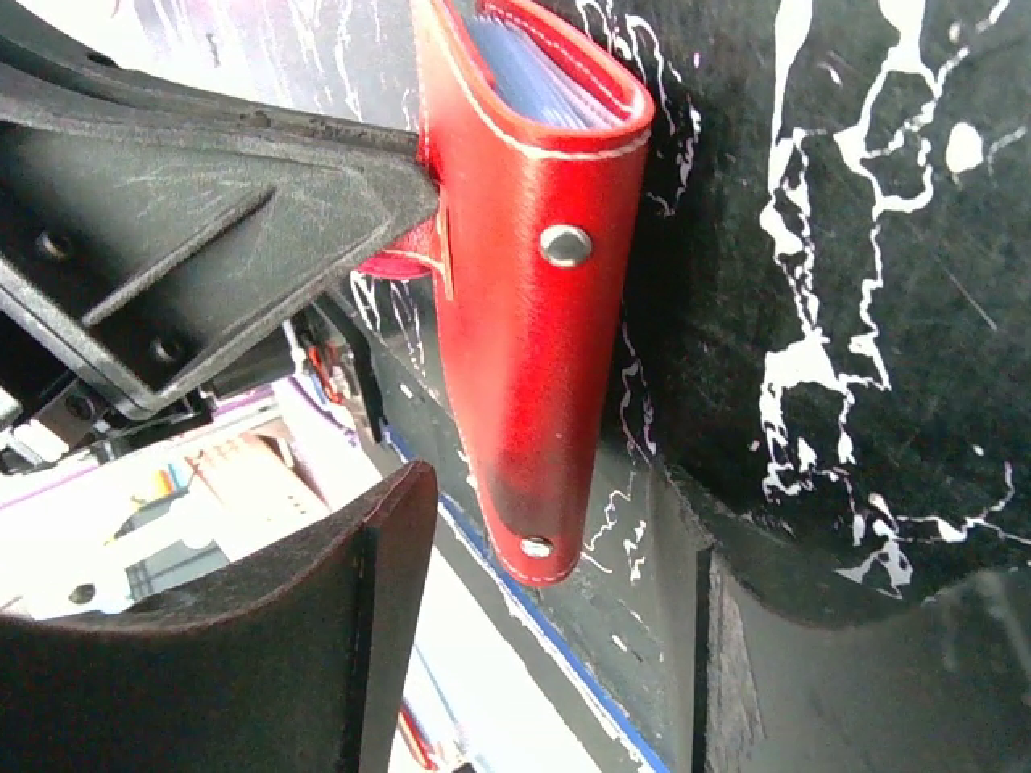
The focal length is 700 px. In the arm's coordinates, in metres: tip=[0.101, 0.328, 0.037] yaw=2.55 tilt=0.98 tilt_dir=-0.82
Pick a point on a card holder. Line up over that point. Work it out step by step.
Card holder: at (537, 111)
Going straight down, the gripper lands at: (537, 476)
Error right in the image ≈ 0.009 m
Error up in the image ≈ 0.078 m
Image right, in the arm's axes = (cos(yaw), sin(yaw)) = (cos(2.55), sin(2.55)) = (-0.830, 0.558)
Image up, in the arm's axes = (-sin(yaw), cos(yaw)) = (-0.558, -0.830)
Move = error right × image right + error up × image up = 0.009 × (-0.830, 0.558) + 0.078 × (-0.558, -0.830) = (-0.051, -0.060) m
New position = tip + move = (0.101, 0.328) + (-0.051, -0.060) = (0.050, 0.268) m
Distance to move = √((-0.051)² + (-0.060)²) = 0.079 m
Lined up before the move (within 0.02 m)? 0.079 ≥ 0.02, so no
